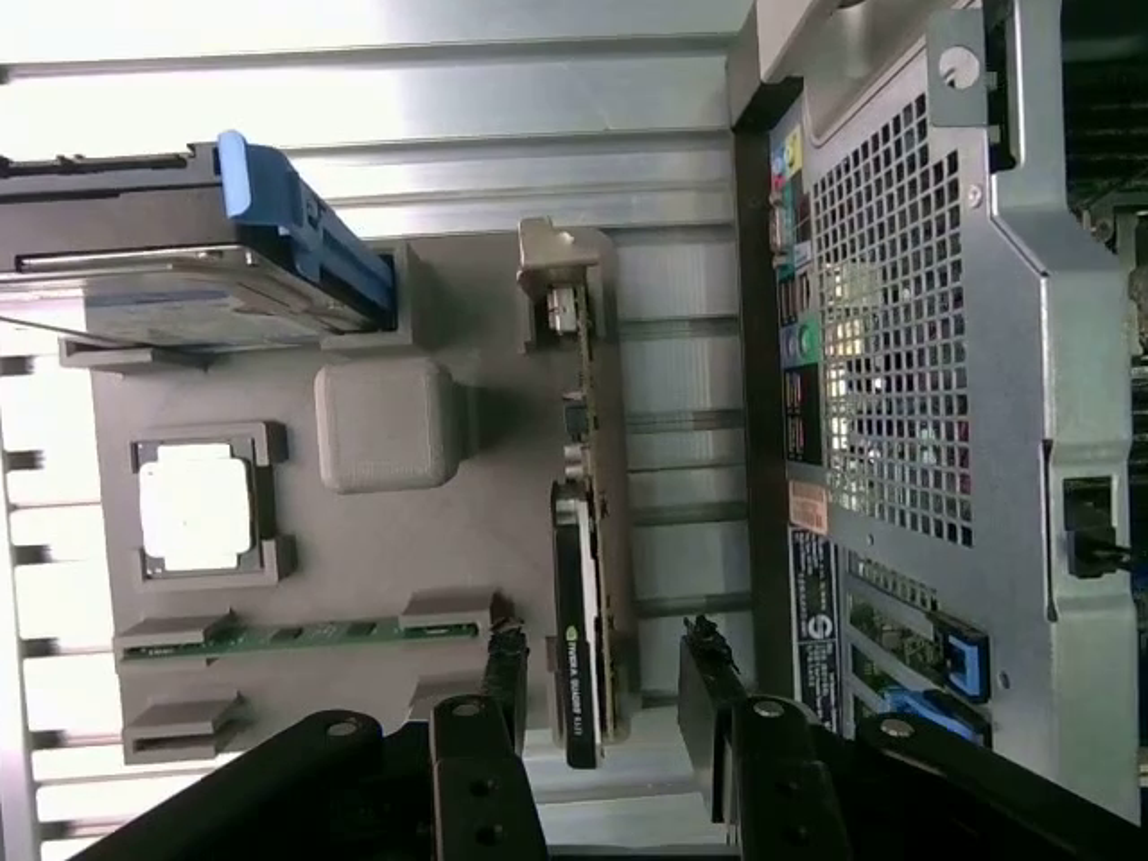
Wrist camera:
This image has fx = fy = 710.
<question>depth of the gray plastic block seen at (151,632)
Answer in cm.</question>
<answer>27.0</answer>
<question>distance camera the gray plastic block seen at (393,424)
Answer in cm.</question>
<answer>15.5</answer>
